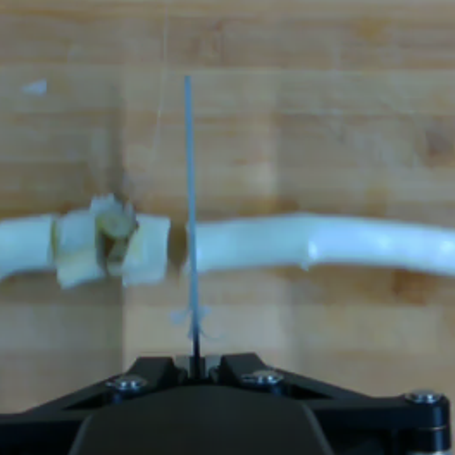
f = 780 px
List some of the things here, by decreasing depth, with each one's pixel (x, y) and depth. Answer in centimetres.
1. white vegetable slice: [76, 268]; 31.0 cm
2. white vegetable slice: [145, 261]; 30.9 cm
3. white vegetable slice: [76, 231]; 30.9 cm

